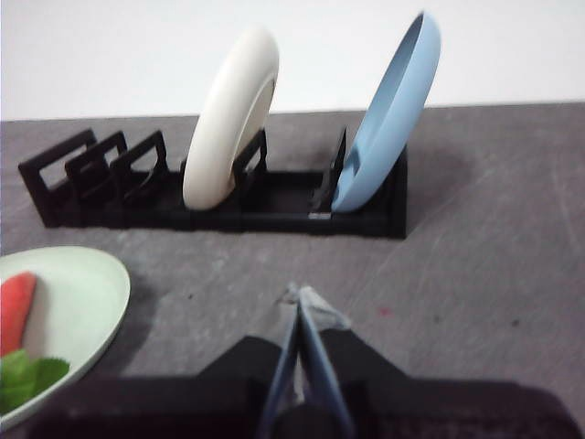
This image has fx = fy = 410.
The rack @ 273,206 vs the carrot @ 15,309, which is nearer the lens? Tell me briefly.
The carrot is closer.
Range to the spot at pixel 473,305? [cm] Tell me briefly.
The spot at pixel 473,305 sits about 30.8 centimeters away.
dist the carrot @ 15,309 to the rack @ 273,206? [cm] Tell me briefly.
approx 24.8 centimeters
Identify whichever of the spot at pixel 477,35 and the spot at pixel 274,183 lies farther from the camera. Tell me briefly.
the spot at pixel 477,35
